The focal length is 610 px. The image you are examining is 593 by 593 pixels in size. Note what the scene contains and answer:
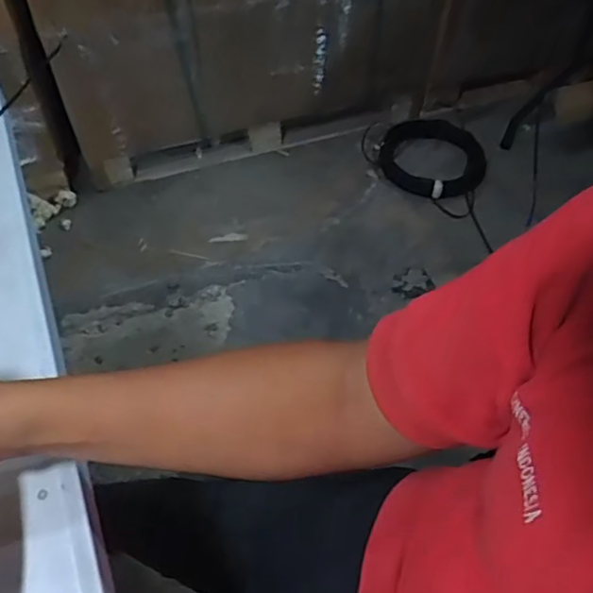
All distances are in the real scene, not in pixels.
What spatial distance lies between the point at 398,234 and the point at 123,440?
4.165 ft

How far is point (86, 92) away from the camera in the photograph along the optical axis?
1438 mm

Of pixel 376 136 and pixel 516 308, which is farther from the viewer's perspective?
pixel 376 136

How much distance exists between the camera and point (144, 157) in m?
1.628

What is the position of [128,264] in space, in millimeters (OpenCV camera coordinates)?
(-415, -78, 1513)

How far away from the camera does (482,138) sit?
180.3cm

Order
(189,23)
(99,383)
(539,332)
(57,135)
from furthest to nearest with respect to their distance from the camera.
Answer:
(57,135) > (189,23) > (99,383) > (539,332)

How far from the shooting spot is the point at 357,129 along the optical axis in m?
1.787

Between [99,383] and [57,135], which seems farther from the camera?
[57,135]

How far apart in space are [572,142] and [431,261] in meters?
0.448

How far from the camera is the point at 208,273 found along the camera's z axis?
58.64 inches

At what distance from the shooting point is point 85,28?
4.279 feet

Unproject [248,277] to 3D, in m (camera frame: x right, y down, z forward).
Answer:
(-0.115, -0.047, 1.478)

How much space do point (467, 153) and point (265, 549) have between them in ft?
4.799

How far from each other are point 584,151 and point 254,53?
2.785ft

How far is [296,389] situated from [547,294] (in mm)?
190

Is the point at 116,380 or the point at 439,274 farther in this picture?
the point at 439,274

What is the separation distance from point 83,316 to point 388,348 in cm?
115.0

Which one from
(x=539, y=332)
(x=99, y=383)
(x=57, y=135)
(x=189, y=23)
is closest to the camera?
(x=539, y=332)

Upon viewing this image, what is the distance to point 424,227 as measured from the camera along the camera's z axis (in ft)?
5.184

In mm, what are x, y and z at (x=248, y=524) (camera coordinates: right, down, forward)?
(-50, 238, 638)

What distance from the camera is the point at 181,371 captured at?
0.419 m

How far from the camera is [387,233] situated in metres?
1.582
